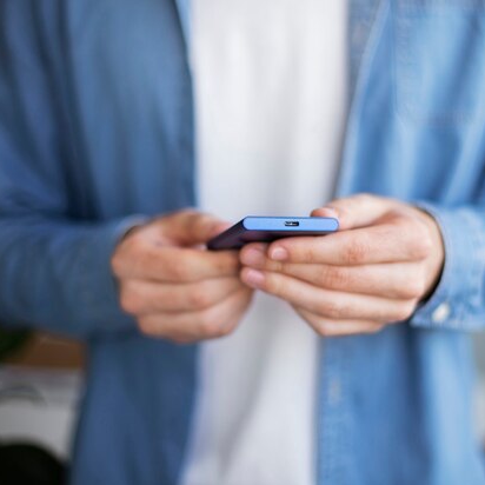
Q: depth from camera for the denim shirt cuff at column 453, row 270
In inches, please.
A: 33.5 in.
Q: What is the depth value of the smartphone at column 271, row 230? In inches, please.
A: 27.9 in.
